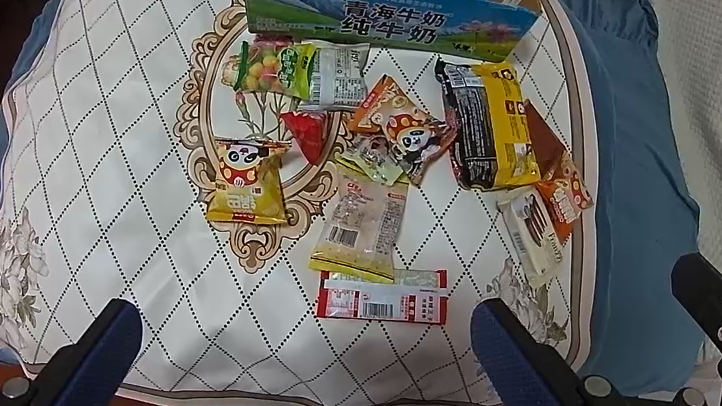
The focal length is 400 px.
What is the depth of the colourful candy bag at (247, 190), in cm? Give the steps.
Actual size ≈ 7.9 cm
Edge pixels: (246, 221), (251, 140)
Size in pixels = √((251 − 246)² + (221 − 140)²) = 81 px
Distance from the camera = focal length × actual size ÷ size in pixels = 400 × 7.9 ÷ 81 = 39.0 cm
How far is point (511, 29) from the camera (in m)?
0.370
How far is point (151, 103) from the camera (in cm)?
39.7
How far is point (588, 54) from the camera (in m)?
0.473
